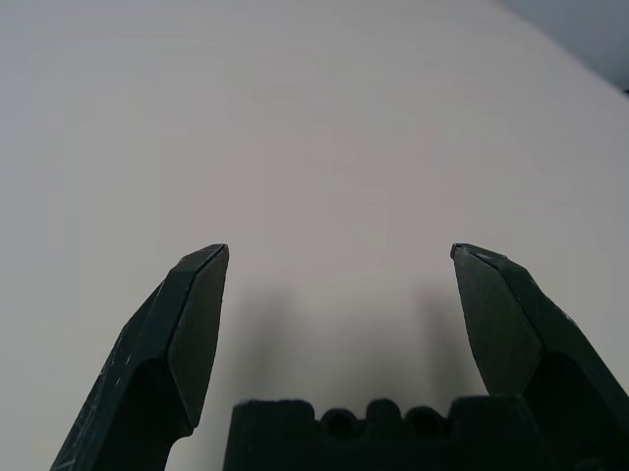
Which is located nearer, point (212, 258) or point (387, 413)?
point (387, 413)

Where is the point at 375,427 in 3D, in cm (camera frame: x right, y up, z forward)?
(1.0, -3.0, 6.0)

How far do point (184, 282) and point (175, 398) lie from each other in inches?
1.03

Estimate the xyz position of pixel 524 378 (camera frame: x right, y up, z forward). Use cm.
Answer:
(4.5, -3.0, 8.0)

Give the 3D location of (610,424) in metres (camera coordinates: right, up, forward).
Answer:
(0.050, -0.032, 0.064)

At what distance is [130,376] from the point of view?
0.069 metres

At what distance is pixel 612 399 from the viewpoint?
0.065 meters

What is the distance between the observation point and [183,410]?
8.0cm

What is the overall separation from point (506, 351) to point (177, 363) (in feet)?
0.238

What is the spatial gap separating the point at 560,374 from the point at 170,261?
140 mm

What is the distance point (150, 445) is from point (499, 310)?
0.082m

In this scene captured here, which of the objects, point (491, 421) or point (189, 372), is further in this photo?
point (189, 372)

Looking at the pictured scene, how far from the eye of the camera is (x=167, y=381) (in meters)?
0.075

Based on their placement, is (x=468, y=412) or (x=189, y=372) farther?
(x=189, y=372)

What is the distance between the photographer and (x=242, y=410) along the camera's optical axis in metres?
0.062

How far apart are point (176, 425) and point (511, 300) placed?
79 millimetres

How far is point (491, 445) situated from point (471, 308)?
0.059 metres

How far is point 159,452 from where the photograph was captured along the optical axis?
78 mm

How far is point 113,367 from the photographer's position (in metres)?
0.072

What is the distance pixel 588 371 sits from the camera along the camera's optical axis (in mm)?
69

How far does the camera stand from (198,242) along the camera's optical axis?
0.559 feet
